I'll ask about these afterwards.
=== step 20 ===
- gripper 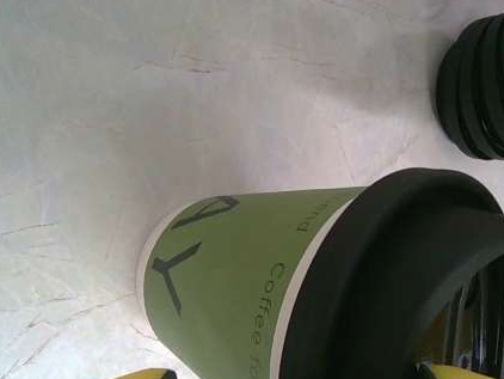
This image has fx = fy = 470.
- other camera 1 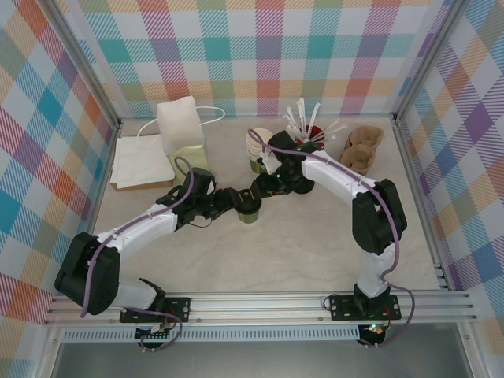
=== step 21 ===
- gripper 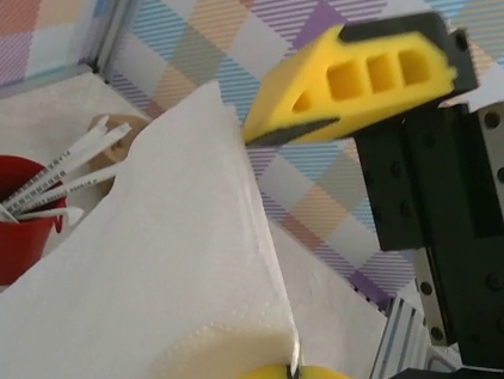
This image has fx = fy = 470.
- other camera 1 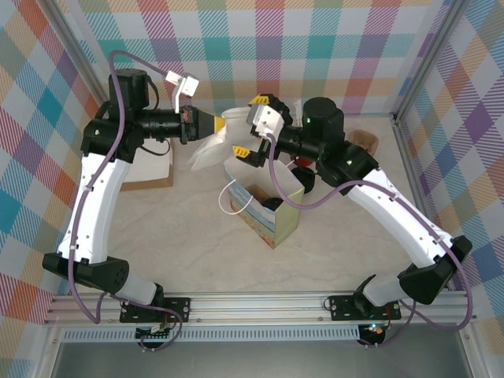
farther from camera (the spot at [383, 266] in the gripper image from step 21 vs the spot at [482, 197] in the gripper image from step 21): The spot at [383, 266] in the gripper image from step 21.
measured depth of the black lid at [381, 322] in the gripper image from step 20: 83 millimetres.
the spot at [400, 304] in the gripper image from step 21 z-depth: 878 millimetres.
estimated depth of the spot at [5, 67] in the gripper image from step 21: 755 millimetres.
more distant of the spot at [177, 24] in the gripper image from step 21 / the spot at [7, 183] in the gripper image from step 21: The spot at [177, 24] in the gripper image from step 21.
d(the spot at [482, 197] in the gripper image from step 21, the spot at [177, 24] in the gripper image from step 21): 782 millimetres.
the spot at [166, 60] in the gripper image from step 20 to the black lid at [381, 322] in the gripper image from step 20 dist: 135 millimetres.
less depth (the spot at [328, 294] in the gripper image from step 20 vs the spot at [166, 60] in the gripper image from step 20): The spot at [328, 294] in the gripper image from step 20.
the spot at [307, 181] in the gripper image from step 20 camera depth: 230 millimetres.
